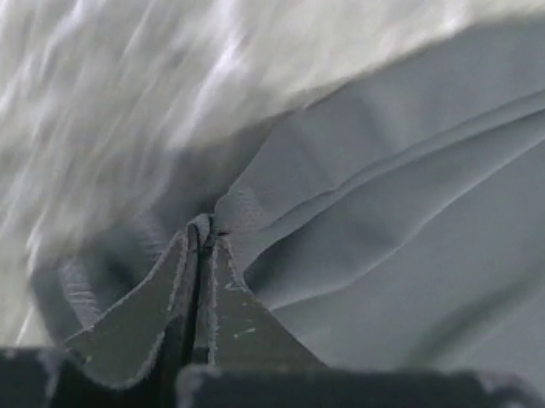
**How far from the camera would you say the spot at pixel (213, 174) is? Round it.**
About 23 cm.

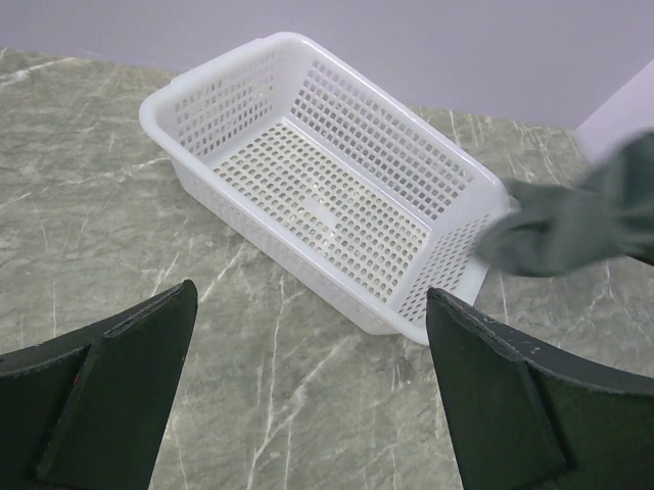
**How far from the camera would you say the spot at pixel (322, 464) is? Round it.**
About 35 cm.

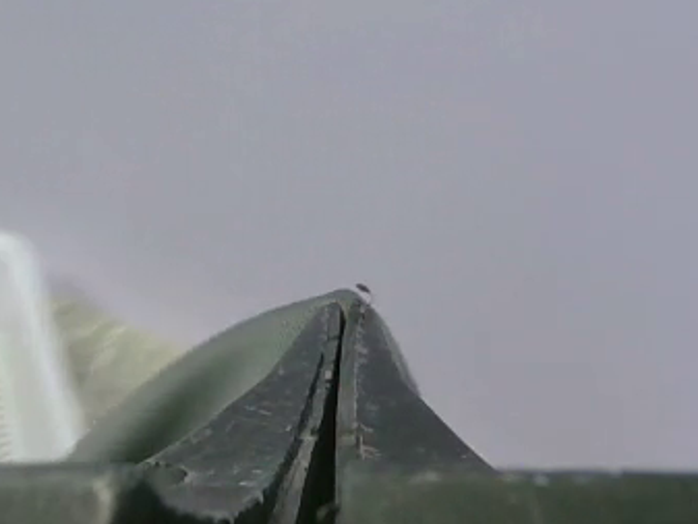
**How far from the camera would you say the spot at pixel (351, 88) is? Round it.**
About 60 cm.

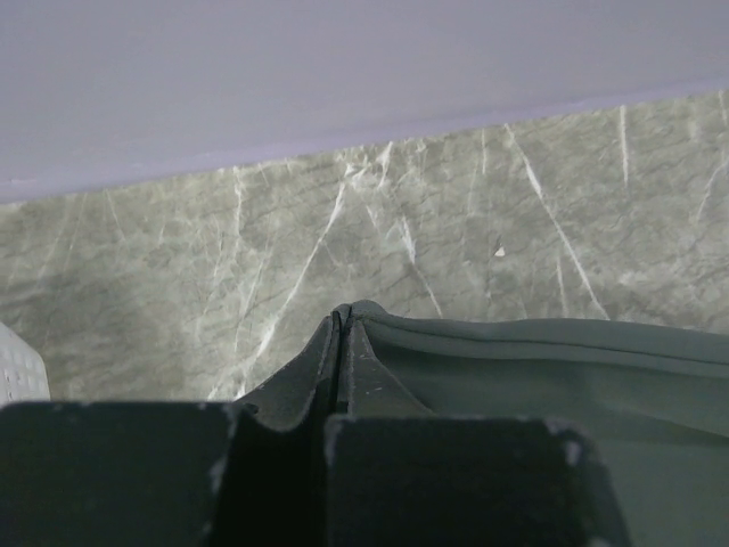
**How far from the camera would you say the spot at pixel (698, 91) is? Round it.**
About 33 cm.

